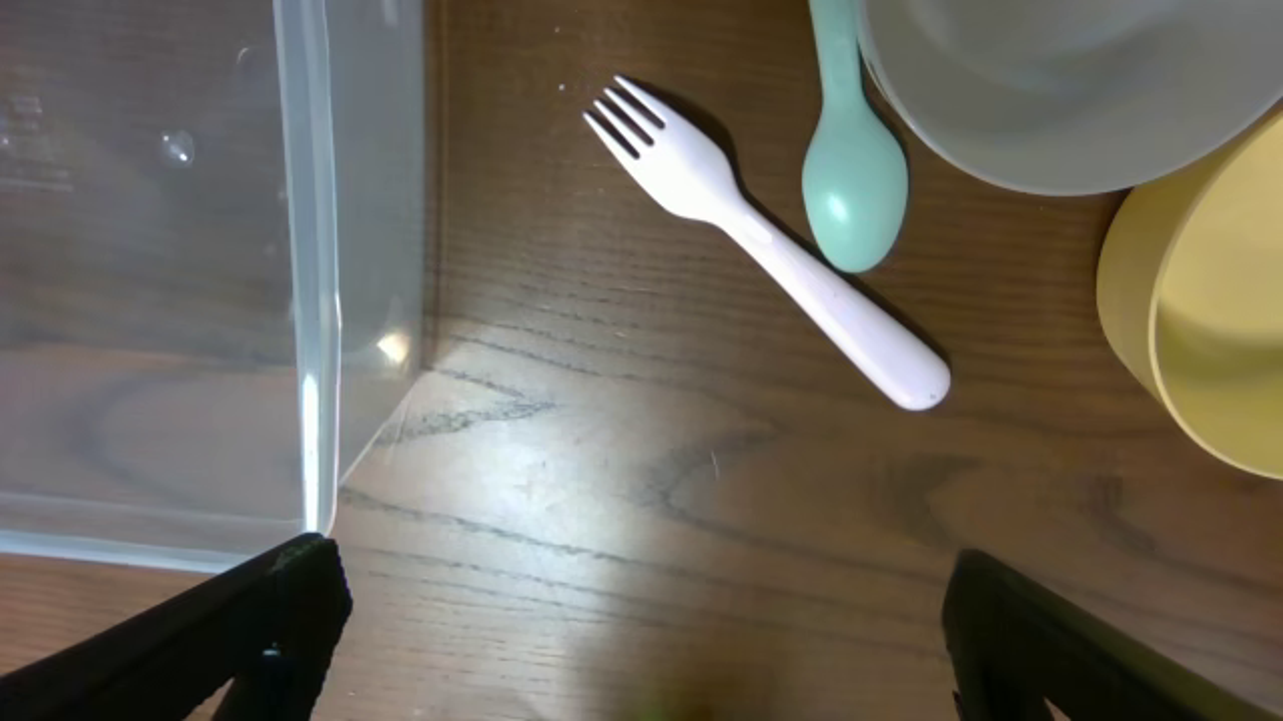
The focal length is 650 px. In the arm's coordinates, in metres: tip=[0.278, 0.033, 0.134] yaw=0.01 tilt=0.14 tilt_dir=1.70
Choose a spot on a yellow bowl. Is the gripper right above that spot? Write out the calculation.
Yellow bowl: pixel (1203, 319)
Where the gripper would land: (644, 338)
Gap right in the picture: about 0.192 m
Gap up in the picture: about 0.011 m
Picture right, in the arm's axes = (cos(yaw), sin(yaw)) = (cos(0.01), sin(0.01)) = (1.000, 0.010)
Picture up, in the arm's axes = (-sin(yaw), cos(yaw)) = (-0.010, 1.000)
Move = gap right * picture right + gap up * picture up = 0.192 * (1.000, 0.010) + 0.011 * (-0.010, 1.000) = (0.192, 0.013) m
Target = tip + move = (0.278, 0.033) + (0.192, 0.013) = (0.470, 0.046) m
Distance to move = sqrt(0.192^2 + 0.013^2) = 0.192 m
Lined up (within 0.02 m)? 0.192 >= 0.02, so no
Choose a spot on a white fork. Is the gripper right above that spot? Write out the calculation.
White fork: pixel (772, 253)
Where the gripper would land: (644, 338)
Gap right in the picture: about 0.043 m
Gap up in the picture: about 0.032 m
Picture right, in the arm's axes = (cos(yaw), sin(yaw)) = (cos(0.01), sin(0.01)) = (1.000, 0.010)
Picture up, in the arm's axes = (-sin(yaw), cos(yaw)) = (-0.010, 1.000)
Move = gap right * picture right + gap up * picture up = 0.043 * (1.000, 0.010) + 0.032 * (-0.010, 1.000) = (0.043, 0.032) m
Target = tip + move = (0.278, 0.033) + (0.043, 0.032) = (0.321, 0.065) m
Distance to move = sqrt(0.043^2 + 0.032^2) = 0.054 m
Lined up (within 0.02 m)? 0.054 >= 0.02, so no
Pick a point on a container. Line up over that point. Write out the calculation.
Container: pixel (301, 261)
Where the gripper would land: (644, 338)
Gap right in the picture: about -0.125 m
Gap up in the picture: about 0.027 m
Picture right, in the arm's axes = (cos(yaw), sin(yaw)) = (cos(0.01), sin(0.01)) = (1.000, 0.010)
Picture up, in the arm's axes = (-sin(yaw), cos(yaw)) = (-0.010, 1.000)
Move = gap right * picture right + gap up * picture up = -0.125 * (1.000, 0.010) + 0.027 * (-0.010, 1.000) = (-0.125, 0.026) m
Target = tip + move = (0.278, 0.033) + (-0.125, 0.026) = (0.153, 0.059) m
Distance to move = sqrt((-0.125)^2 + 0.026^2) = 0.128 m
Already lined up (within 0.02 m)? 0.128 >= 0.02, so no
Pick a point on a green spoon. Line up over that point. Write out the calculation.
Green spoon: pixel (852, 139)
Where the gripper would land: (644, 338)
Gap right in the picture: about 0.066 m
Gap up in the picture: about 0.069 m
Picture right, in the arm's axes = (cos(yaw), sin(yaw)) = (cos(0.01), sin(0.01)) = (1.000, 0.010)
Picture up, in the arm's axes = (-sin(yaw), cos(yaw)) = (-0.010, 1.000)
Move = gap right * picture right + gap up * picture up = 0.066 * (1.000, 0.010) + 0.069 * (-0.010, 1.000) = (0.065, 0.070) m
Target = tip + move = (0.278, 0.033) + (0.065, 0.070) = (0.343, 0.103) m
Distance to move = sqrt(0.065^2 + 0.070^2) = 0.096 m
Already lined up (within 0.02 m)? 0.096 >= 0.02, so no
